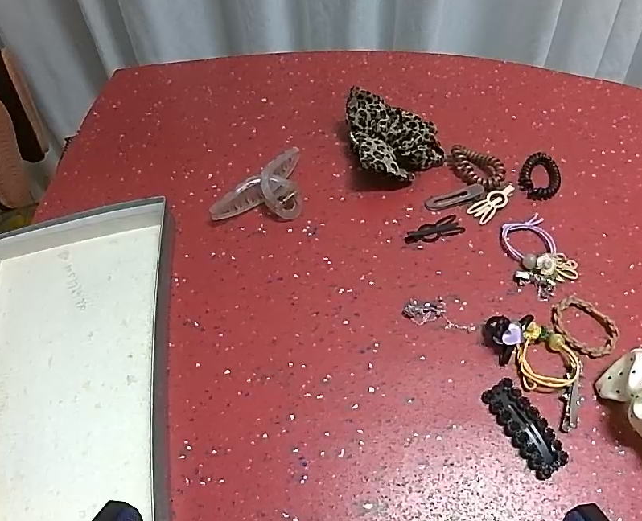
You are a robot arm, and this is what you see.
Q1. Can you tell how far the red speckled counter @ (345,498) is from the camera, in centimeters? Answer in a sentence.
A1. From the viewpoint of this photo, the red speckled counter @ (345,498) is 30.7 cm away.

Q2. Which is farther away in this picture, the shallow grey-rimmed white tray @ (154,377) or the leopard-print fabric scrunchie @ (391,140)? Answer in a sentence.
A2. Measured from the camera, the farther of the shallow grey-rimmed white tray @ (154,377) and the leopard-print fabric scrunchie @ (391,140) is the leopard-print fabric scrunchie.

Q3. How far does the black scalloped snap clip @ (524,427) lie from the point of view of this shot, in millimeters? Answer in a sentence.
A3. The distance from the camera to the black scalloped snap clip @ (524,427) is 321 mm.

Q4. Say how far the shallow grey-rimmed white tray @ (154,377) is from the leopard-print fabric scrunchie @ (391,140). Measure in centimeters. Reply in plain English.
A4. Straight-line distance, the shallow grey-rimmed white tray @ (154,377) to the leopard-print fabric scrunchie @ (391,140): 29.5 cm.

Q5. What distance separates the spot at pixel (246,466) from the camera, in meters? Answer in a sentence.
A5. The z-distance from the camera to the spot at pixel (246,466) is 0.325 m.

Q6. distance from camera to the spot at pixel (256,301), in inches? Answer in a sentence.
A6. From the lens, the spot at pixel (256,301) is about 15.8 in away.

